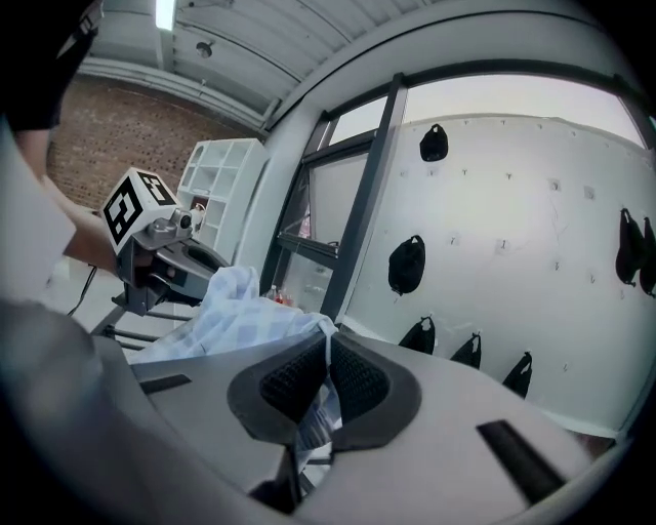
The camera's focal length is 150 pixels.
* **distance to the spot at pixel [256, 142] minus distance to the spot at pixel [371, 252]:** 422mm
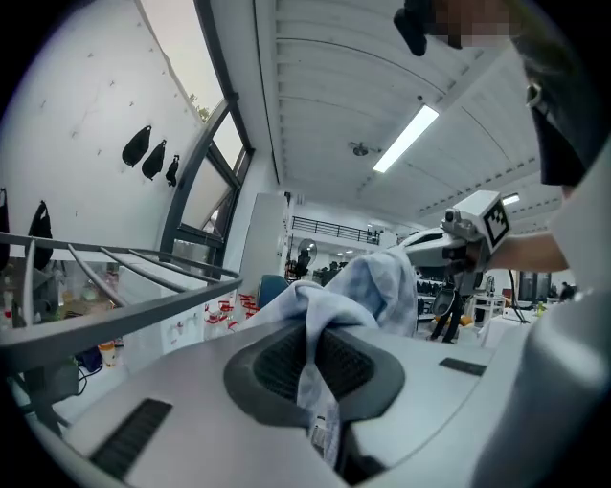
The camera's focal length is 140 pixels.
* **distance to the spot at pixel [338, 233] minus distance to the spot at pixel [207, 181]:** 5845mm
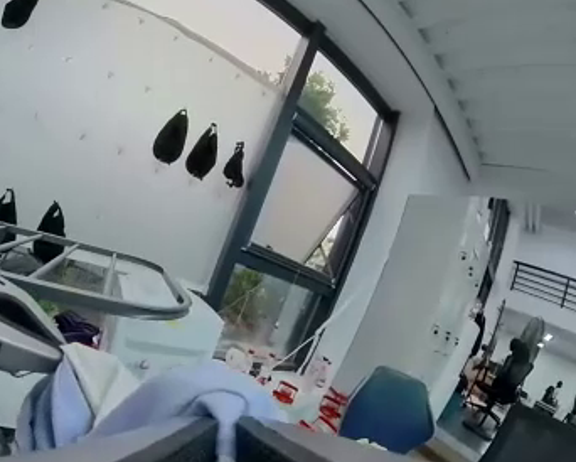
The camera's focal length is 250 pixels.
* **distance to the spot at pixel [229, 145] minus distance to the spot at pixel [378, 432]:** 382mm
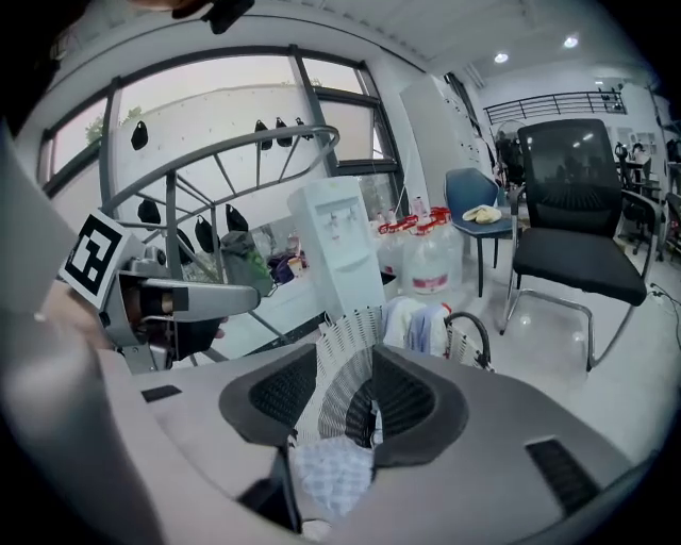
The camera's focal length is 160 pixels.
* **distance to the spot at pixel [412, 175] minus distance to the spot at pixel [446, 287]:** 743mm
